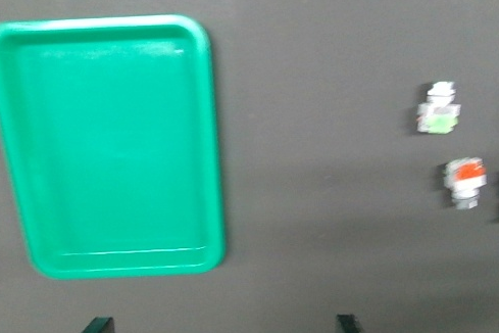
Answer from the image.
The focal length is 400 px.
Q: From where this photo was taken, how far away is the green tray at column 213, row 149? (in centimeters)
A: The green tray at column 213, row 149 has a depth from the camera of 49.7 cm.
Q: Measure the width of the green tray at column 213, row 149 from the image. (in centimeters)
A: Edge to edge, the green tray at column 213, row 149 spans 27.8 cm.
